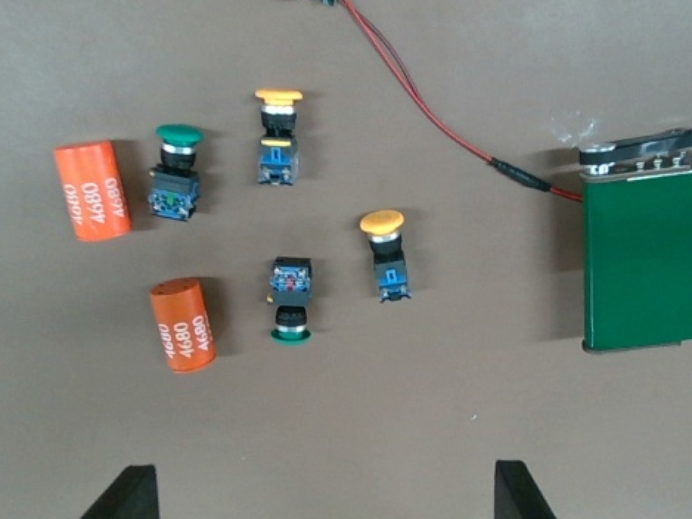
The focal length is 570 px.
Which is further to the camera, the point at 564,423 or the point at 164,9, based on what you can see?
the point at 564,423

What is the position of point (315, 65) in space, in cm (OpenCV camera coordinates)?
(-2.6, -16.5, 48.7)

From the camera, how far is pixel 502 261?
53.7 cm

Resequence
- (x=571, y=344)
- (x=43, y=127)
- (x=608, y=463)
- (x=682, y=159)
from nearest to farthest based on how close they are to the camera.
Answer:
1. (x=682, y=159)
2. (x=43, y=127)
3. (x=571, y=344)
4. (x=608, y=463)

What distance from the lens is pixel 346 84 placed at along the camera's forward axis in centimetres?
49.1

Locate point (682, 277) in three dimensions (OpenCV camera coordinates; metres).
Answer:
(0.279, 0.015, 0.461)

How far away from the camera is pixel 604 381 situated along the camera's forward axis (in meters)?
0.57

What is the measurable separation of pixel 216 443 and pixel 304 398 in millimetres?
111

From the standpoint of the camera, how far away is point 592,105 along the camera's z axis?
48.7cm

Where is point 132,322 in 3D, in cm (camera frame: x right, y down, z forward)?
(-21.1, 6.2, 57.2)

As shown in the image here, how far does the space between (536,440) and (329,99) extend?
0.41 meters

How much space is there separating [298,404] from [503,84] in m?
0.37

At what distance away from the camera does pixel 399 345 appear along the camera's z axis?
22.42 inches

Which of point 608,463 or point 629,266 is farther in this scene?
point 608,463

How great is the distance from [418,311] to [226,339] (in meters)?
0.19

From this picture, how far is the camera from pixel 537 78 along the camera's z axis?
48.2cm

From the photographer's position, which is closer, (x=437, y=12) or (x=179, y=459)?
(x=437, y=12)

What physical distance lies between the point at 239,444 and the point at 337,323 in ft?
0.58

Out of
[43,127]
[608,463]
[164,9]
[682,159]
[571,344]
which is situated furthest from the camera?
[608,463]

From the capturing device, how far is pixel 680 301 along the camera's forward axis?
468 mm

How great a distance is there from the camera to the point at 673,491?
2.024ft

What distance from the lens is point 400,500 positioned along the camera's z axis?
0.63 m

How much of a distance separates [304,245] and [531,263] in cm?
21.6
